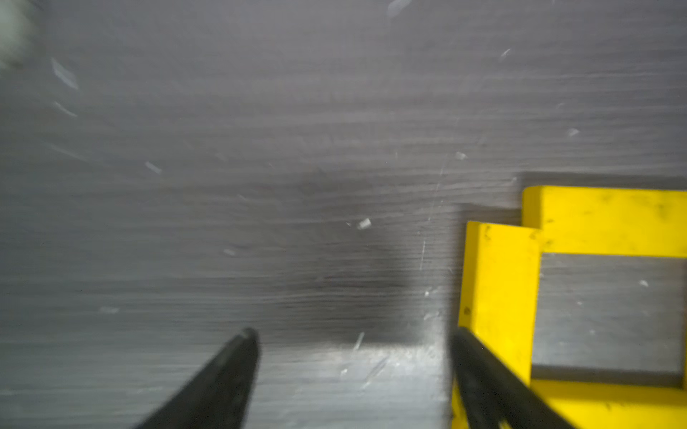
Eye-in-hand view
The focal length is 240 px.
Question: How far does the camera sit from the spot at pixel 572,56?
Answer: 12.4 cm

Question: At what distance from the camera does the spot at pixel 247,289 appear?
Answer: 12.1 cm

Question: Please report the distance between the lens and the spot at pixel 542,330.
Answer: 12.2 cm

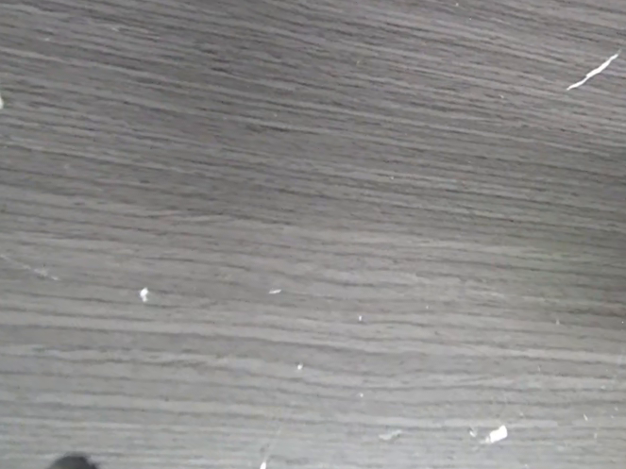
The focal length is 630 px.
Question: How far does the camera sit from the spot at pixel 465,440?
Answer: 20.3 cm

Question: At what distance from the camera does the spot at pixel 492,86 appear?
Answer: 20.2 cm

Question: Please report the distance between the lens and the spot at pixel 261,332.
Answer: 19.4 cm

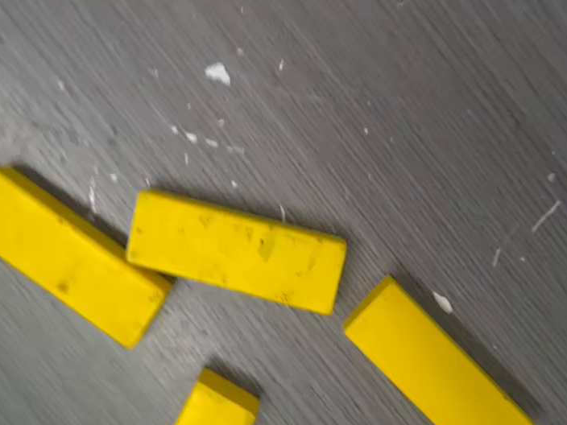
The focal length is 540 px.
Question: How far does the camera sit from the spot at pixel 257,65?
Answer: 22.9 cm

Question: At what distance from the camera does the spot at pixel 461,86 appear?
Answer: 22.4 cm

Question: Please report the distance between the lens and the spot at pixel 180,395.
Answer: 24.9 cm

